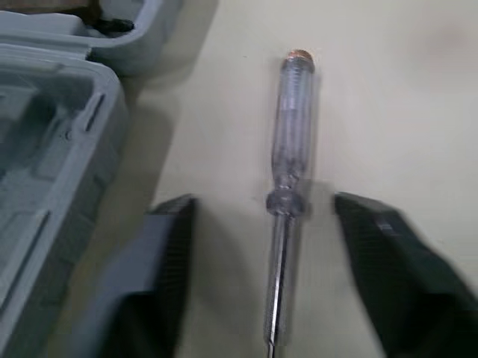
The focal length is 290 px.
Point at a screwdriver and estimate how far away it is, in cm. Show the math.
Location: (286, 201)
Opposite edges: (266, 202), (304, 205)
Size in the image = √((304 − 266)² + (205 − 202)²) = 38 px
Actual size ≈ 1.3 cm
Distance = focal length × actual size / size in the image = 290 × 1.3 / 38 = 9.9 cm
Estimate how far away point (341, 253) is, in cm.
9.4
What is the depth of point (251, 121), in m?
0.11
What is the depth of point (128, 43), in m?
0.11
